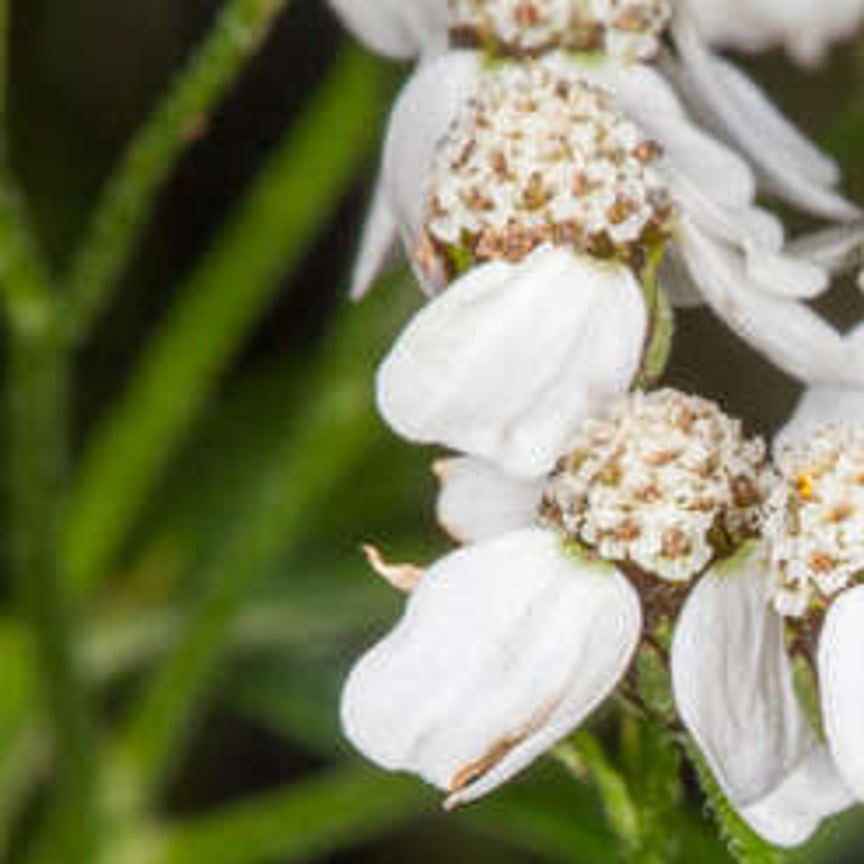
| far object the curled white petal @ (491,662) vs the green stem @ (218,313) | The green stem |
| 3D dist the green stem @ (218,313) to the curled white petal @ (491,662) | 30 mm |
